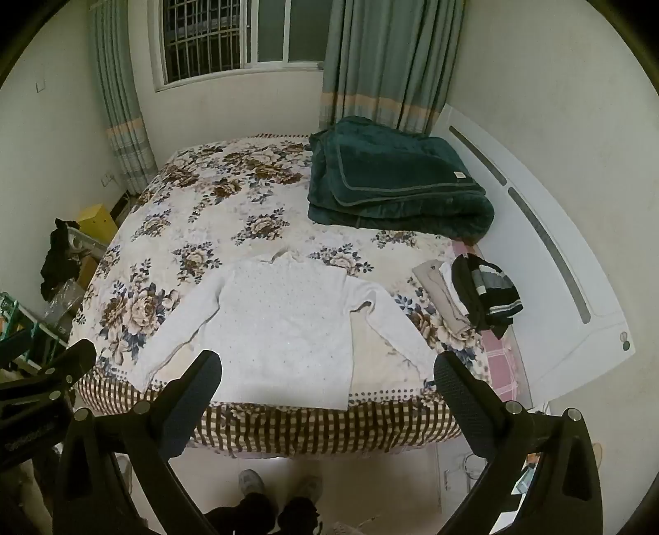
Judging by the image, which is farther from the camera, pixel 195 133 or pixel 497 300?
pixel 195 133

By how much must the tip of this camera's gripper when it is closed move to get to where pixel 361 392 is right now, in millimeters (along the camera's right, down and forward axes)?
(96, 281, 530)

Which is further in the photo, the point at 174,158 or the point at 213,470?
the point at 174,158

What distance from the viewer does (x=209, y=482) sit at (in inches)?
30.02

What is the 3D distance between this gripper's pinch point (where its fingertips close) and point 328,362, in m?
0.604

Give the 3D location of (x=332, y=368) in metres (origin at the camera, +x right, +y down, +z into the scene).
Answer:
(0.016, 0.251, 0.689)

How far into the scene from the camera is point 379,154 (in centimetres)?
92.5

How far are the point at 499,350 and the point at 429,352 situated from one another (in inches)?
13.28

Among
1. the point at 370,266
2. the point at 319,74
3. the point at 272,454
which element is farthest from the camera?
the point at 319,74

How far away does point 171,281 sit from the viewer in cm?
83.9

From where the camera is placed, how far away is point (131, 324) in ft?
2.334

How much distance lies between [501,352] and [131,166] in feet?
9.295

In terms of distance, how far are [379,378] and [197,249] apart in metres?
0.837

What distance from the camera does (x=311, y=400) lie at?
633mm

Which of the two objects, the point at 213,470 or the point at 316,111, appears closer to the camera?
the point at 213,470

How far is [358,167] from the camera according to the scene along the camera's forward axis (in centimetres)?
89.3

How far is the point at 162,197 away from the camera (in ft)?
3.682

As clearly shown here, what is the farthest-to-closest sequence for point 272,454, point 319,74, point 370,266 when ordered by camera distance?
point 319,74, point 370,266, point 272,454

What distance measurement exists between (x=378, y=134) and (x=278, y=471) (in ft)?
5.766

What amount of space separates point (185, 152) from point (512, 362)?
7.249 feet

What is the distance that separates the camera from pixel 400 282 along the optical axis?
2.995ft

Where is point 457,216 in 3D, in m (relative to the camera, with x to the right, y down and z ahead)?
(0.570, -0.275, 0.969)

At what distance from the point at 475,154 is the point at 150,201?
1824mm

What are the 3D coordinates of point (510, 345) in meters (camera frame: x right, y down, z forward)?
(0.733, 0.265, 0.789)

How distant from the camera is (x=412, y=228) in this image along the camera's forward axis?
105.1 centimetres

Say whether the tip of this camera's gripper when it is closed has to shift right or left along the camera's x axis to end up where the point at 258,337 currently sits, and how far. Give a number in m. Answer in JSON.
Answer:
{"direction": "left", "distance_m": 0.207}

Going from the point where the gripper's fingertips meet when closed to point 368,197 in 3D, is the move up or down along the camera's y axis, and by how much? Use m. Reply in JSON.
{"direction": "up", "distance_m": 0.342}
